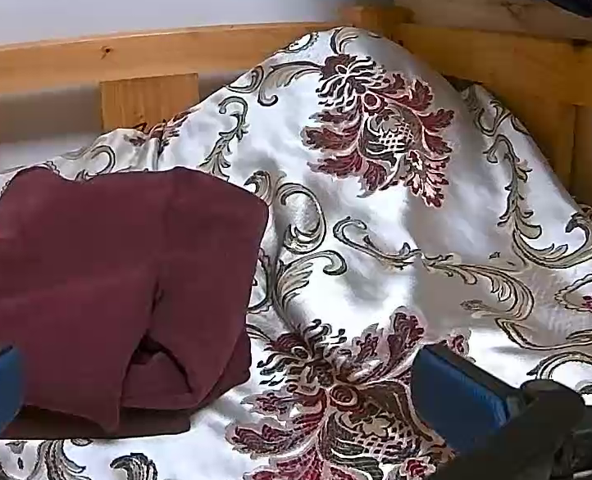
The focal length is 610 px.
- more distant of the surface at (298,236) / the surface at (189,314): The surface at (298,236).
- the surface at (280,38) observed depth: 0.707 metres.
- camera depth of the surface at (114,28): 0.705 metres.
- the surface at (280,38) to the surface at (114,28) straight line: 0.208 metres.
